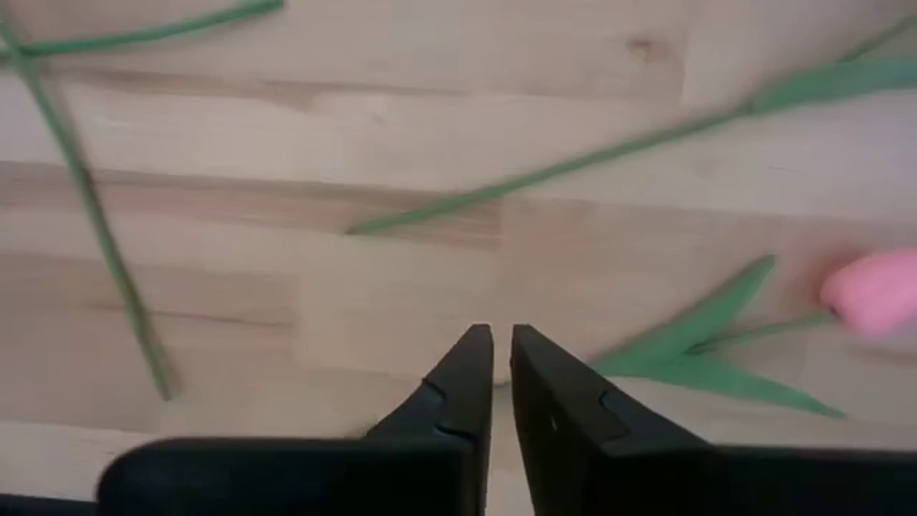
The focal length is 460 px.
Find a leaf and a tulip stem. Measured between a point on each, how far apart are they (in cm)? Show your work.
Leaf: at (695, 327), depth ~ 22.1 cm
Tulip stem: at (823, 317), depth ~ 22.0 cm
Gap across the image ~ 6.2 cm
Depth gap = 22.1 - 22.0 = 0.1 cm
Straight-line distance = sqrt(gap across the image**2 + depth gap**2) = sqrt(6.2**2 + 0.1**2) = 6.2 cm
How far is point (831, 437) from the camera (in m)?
0.228
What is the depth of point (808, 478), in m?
0.034
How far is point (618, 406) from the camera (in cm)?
6.7
